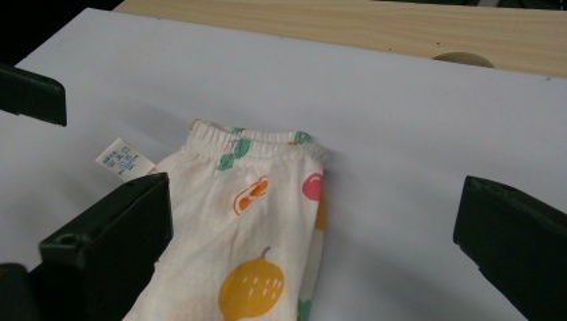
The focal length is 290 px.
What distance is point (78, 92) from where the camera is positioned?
330mm

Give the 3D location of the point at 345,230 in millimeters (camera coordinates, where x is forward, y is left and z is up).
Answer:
(155, -34, -37)

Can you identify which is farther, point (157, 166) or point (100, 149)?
point (100, 149)

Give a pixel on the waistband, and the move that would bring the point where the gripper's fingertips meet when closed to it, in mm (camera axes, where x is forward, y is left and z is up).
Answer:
[254, 143], offset (72, 27, 20)

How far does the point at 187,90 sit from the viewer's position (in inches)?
10.57

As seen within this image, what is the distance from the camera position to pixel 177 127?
0.799 feet

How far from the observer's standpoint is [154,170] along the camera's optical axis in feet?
0.644

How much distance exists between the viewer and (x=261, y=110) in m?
0.225

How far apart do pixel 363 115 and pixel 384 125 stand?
0.053 feet

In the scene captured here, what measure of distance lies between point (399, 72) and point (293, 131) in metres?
0.085

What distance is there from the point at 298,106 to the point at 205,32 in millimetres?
173

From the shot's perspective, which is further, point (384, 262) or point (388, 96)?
point (388, 96)

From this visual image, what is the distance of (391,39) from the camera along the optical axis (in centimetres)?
25.8

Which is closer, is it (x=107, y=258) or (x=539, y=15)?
(x=107, y=258)

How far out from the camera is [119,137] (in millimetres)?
260

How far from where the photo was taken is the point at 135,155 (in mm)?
186

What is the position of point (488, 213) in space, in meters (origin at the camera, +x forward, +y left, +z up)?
(0.075, -0.054, -0.014)

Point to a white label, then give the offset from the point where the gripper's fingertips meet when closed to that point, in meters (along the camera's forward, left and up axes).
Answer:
(123, 159), offset (0.070, 0.109, 0.009)

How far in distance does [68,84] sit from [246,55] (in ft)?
0.782
